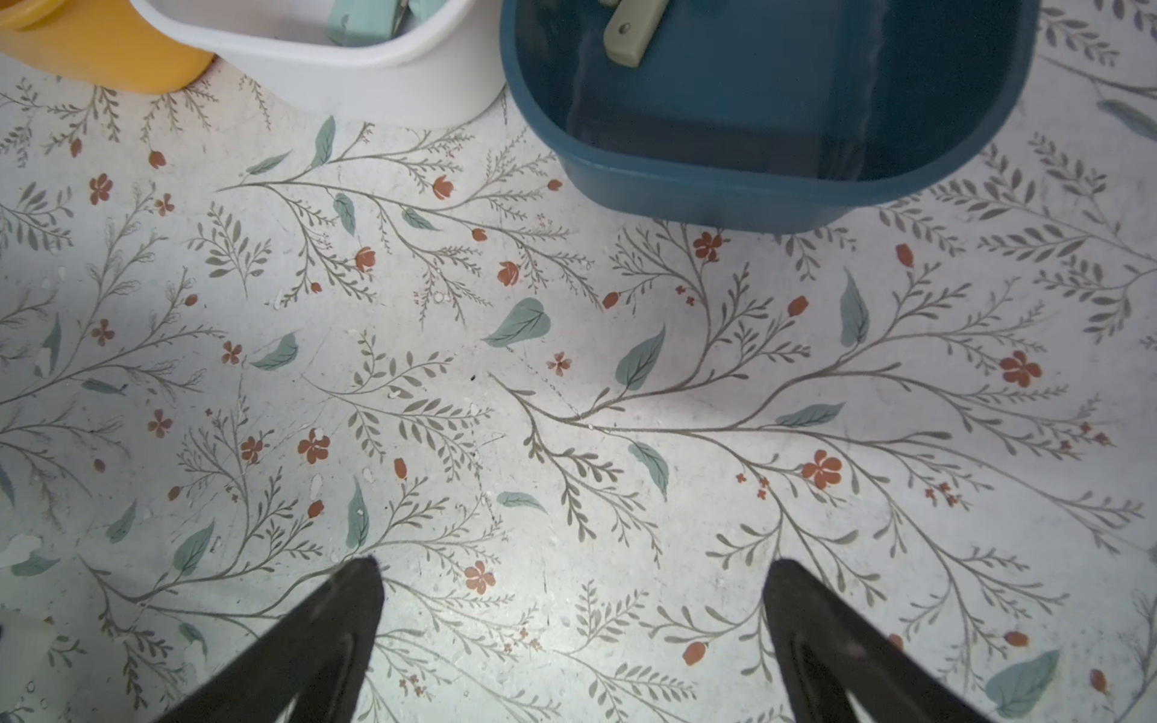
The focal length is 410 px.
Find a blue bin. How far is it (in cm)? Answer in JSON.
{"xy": [789, 111], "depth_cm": 18.9}
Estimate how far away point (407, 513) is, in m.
0.202
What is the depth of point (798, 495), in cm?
18.1
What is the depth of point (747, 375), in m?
0.187
